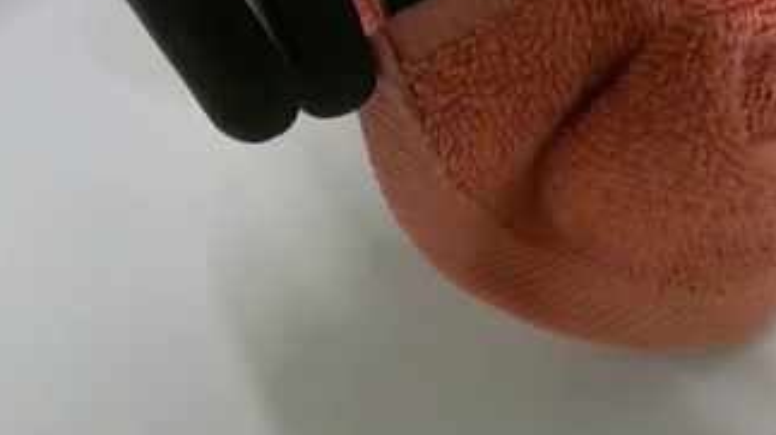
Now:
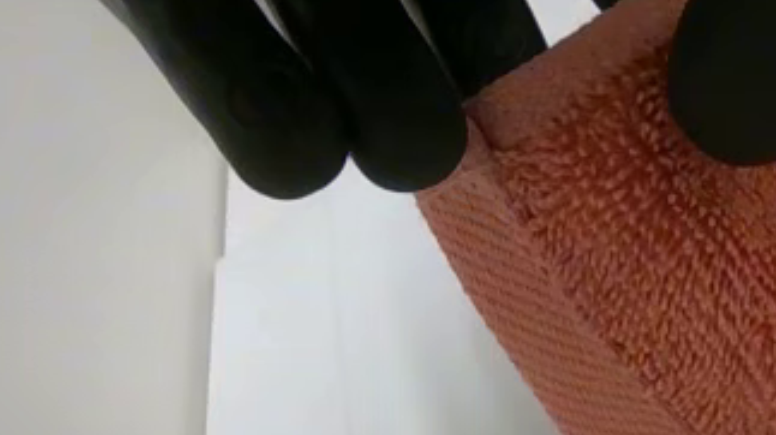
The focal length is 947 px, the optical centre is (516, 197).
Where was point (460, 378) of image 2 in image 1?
[95, 211]
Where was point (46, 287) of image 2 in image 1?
out of view
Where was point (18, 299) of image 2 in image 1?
out of view
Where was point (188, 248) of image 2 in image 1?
out of view
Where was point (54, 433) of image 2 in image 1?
out of view
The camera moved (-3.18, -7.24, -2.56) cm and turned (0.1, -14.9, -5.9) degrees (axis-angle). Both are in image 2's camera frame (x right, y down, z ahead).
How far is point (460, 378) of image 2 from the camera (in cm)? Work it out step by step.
In image 1: (95, 211)
Lens distortion: small
Corrected for the turn = (95, 211) rotated by (-0.1, 14.9, 5.9) degrees = (365, 184)
Shift in y = 184 - 378 = -194 px
Pixels from centre = 184 - 197 = -13 px
Depth = (focal length * move down - pixels from centre * move ahead) / shift = (947 * (-7.24) - (-13) * (-2.56)) / (-194) = (-6856.28 - 33.28) / (-194) = -6889.56 / (-194) = 35.5 cm
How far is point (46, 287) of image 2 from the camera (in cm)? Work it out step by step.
In image 1: out of view, so can't triangulate
Depth ≈ 39.0 cm
